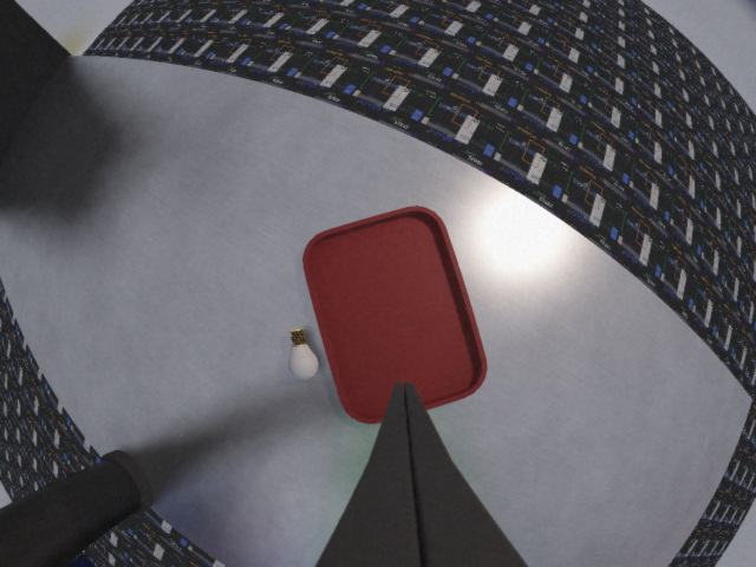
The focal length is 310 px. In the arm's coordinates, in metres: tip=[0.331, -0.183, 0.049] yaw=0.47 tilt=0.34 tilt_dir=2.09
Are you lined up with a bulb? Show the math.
Bulb: pixel (301, 357)
Spot straight below the gripper: (396, 358)
Error right in the image: about -0.077 m
Error up in the image: about -0.001 m
Image right, in the arm's axes = (cos(yaw), sin(yaw)) = (cos(0.47), sin(0.47)) = (0.892, 0.453)
Image up, in the arm's axes = (-sin(yaw), cos(yaw)) = (-0.453, 0.892)
Move = error right * image right + error up * image up = -0.077 * (0.892, 0.453) + (-0.001) * (-0.453, 0.892) = (-0.068, -0.036) m
New position = tip + move = (0.331, -0.183) + (-0.068, -0.036) = (0.263, -0.219) m
Distance to move = sqrt((-0.068)^2 + (-0.036)^2) = 0.077 m
Lined up (within 0.02 m)? 0.077 >= 0.02, so no
